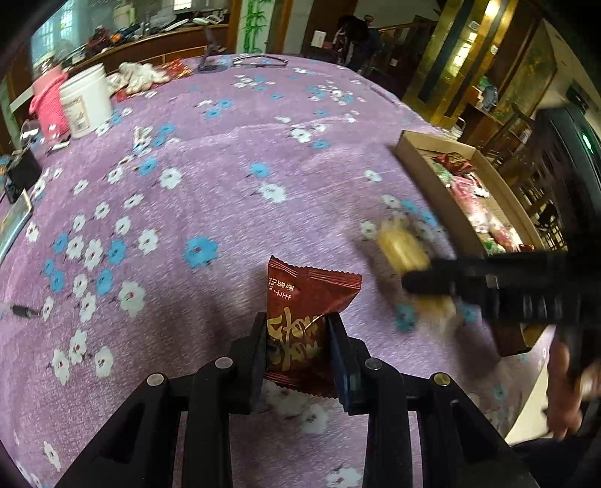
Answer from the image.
The distance between the lens and the surface at (438, 283) is 4.5 in.
The distance between the lens and the maroon snack packet seen at (301, 319) is 4.2 in.
The distance between the lens and the surface at (471, 130) is 66.6 in.
